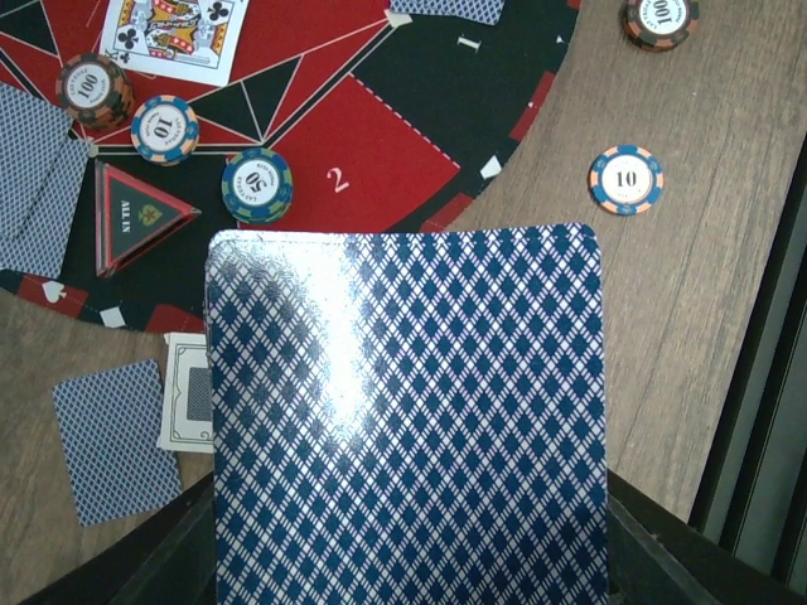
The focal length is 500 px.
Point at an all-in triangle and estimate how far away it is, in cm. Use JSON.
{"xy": [139, 214], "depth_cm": 29.0}
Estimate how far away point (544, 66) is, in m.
0.284
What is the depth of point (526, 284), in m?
0.074
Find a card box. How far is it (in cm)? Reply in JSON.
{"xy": [189, 391], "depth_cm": 26.9}
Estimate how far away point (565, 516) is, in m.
0.072
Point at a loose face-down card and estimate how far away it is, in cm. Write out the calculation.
Pixel: (114, 441)
Edge pixels: (103, 372), (132, 514)
Size in the image = √((132 − 103)² + (514 − 372)²) = 145 px
Physical size ≈ 8.5 cm
Distance from the camera = focal length × physical size ÷ size in the image = 500 × 8.5 ÷ 145 = 29.3 cm
